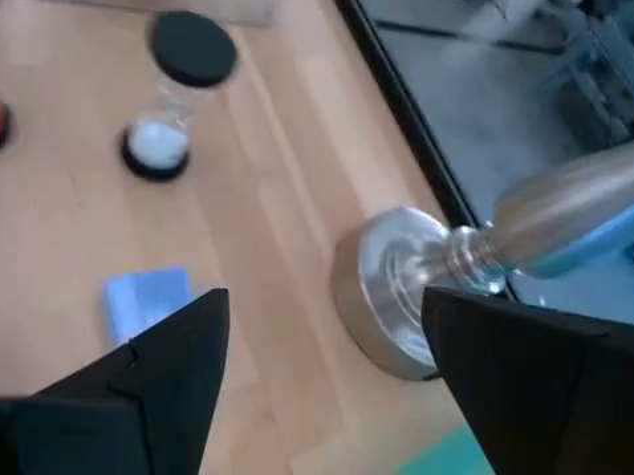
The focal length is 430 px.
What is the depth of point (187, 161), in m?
0.301
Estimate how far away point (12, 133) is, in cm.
25.5
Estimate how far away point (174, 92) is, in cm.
22.9
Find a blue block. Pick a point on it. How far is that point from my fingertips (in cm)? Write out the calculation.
Where the fingertips would meet: pixel (332, 308), depth ≈ 10.9 cm
Blue block: pixel (143, 295), depth ≈ 22.4 cm
Forward = object depth − fingertip depth = 22.4 − 10.9 = 11.5 cm
Right of the fingertips ≈ -8.7 cm
Down from the fingertips ≈ 1.3 cm
Distance = √(forward² + right² + down²) = √(11.5² + (-8.7)² + 1.3²) = 14.5 cm
